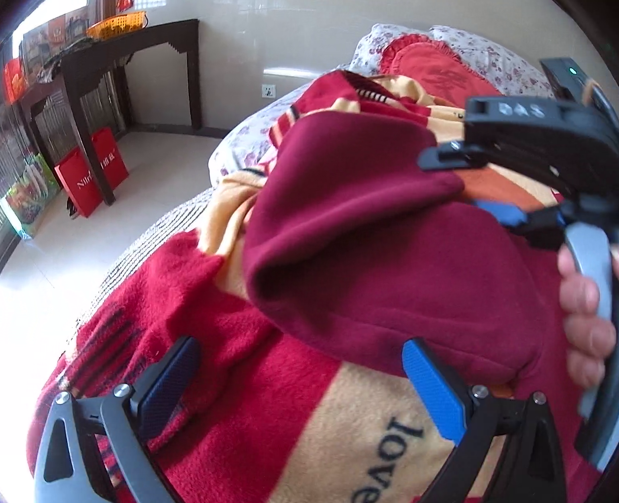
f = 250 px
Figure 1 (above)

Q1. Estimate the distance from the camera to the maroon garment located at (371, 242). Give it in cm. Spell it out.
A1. thirteen centimetres

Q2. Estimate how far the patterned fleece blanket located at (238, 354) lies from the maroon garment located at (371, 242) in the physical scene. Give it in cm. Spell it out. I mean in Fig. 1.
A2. nine centimetres

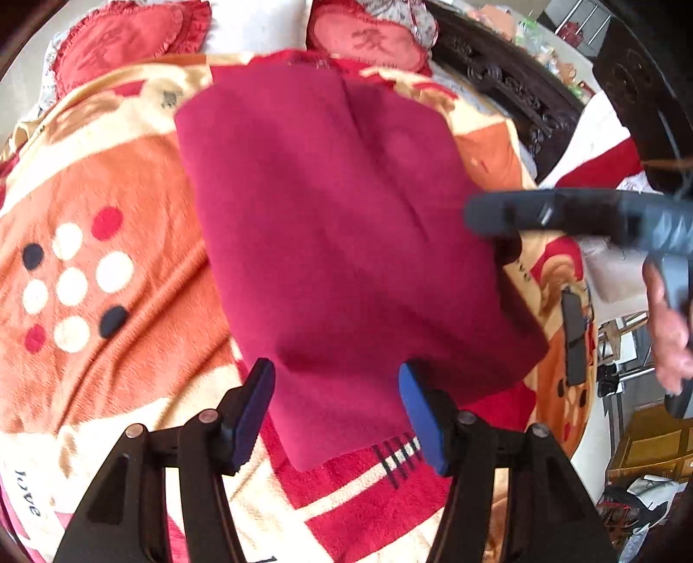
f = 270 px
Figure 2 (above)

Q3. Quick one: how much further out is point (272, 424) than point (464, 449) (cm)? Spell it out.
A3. ten centimetres

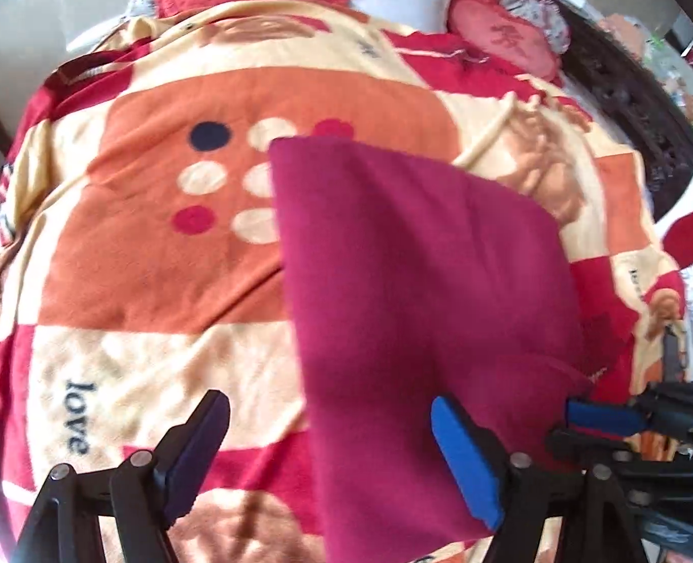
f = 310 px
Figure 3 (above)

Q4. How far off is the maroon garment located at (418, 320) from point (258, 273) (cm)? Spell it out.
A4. eleven centimetres

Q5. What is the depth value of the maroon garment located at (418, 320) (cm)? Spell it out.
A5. fifteen centimetres

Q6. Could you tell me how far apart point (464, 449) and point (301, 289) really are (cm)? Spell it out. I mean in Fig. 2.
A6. ten centimetres

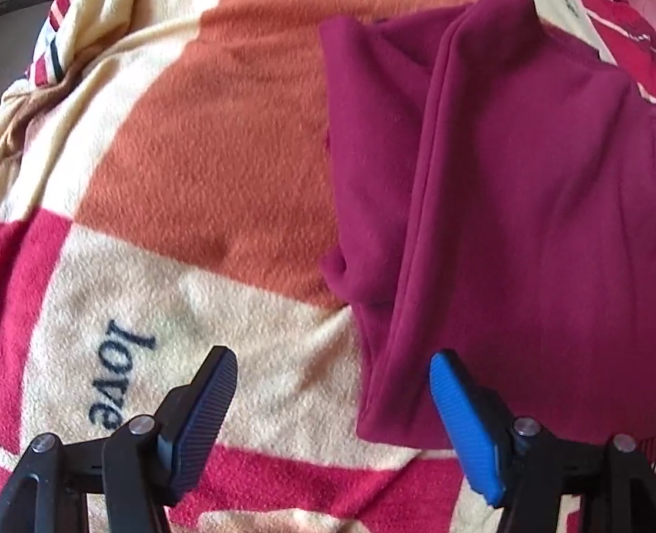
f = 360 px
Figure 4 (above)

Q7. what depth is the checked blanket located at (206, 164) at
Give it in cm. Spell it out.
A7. sixteen centimetres

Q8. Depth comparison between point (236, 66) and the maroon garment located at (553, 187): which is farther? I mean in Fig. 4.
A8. point (236, 66)

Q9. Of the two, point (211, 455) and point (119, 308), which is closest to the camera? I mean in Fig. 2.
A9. point (211, 455)

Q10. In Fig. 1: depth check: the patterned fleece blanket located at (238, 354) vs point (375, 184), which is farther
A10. point (375, 184)

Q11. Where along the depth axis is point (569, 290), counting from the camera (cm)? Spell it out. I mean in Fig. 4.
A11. fourteen centimetres

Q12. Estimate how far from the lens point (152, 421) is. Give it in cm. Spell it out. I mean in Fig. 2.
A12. fourteen centimetres

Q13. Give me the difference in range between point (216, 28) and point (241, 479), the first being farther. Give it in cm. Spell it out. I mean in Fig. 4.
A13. three centimetres

